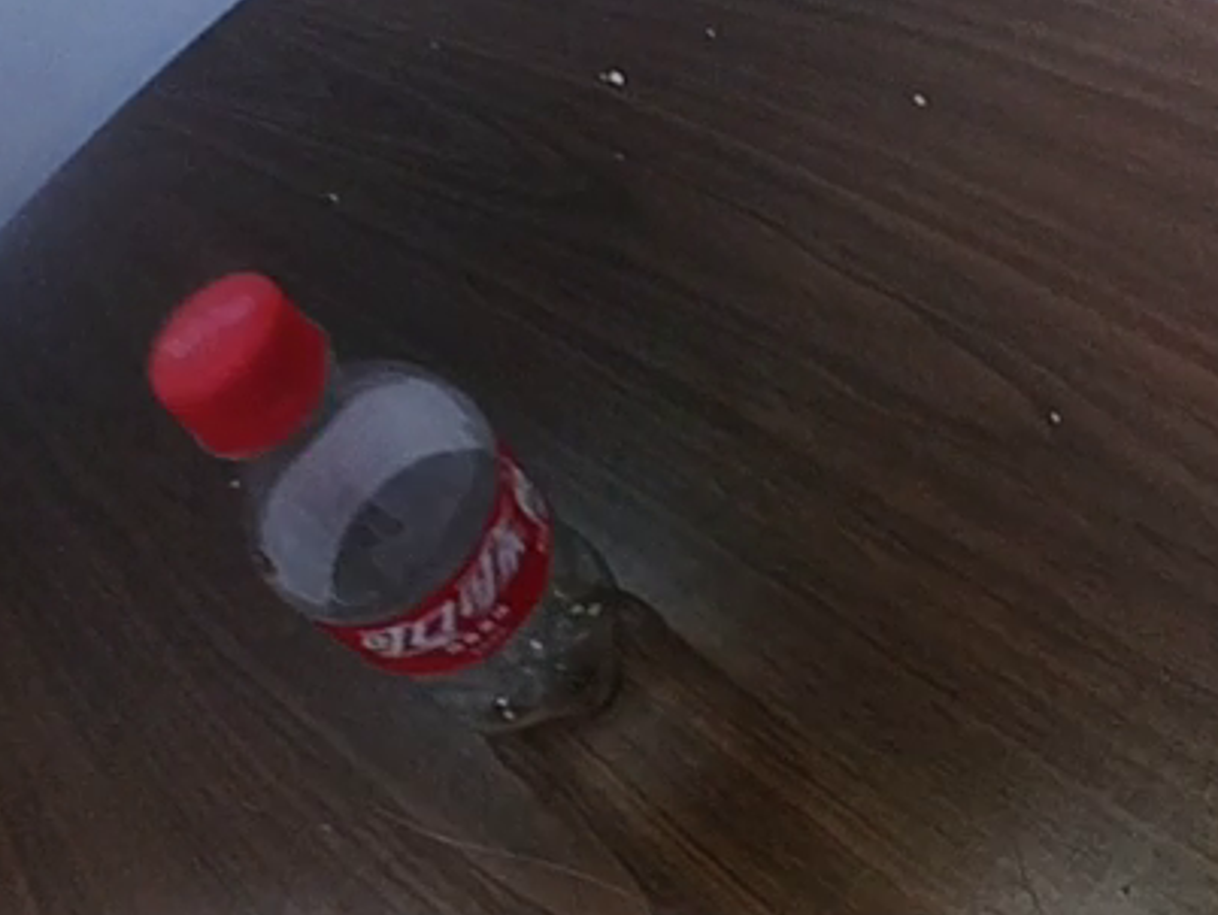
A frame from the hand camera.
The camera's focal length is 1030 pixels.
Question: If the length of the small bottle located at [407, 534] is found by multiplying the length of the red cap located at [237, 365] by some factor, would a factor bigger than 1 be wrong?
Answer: No

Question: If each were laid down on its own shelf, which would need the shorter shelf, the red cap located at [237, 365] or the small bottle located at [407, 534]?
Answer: The red cap

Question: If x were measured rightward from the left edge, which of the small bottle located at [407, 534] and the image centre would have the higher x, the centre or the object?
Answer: The centre

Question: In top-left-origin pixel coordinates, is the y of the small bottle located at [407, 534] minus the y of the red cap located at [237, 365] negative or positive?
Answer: Positive

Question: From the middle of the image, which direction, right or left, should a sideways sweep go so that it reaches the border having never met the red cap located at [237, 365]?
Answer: Right

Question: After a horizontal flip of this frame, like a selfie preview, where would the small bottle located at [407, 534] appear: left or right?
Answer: Right

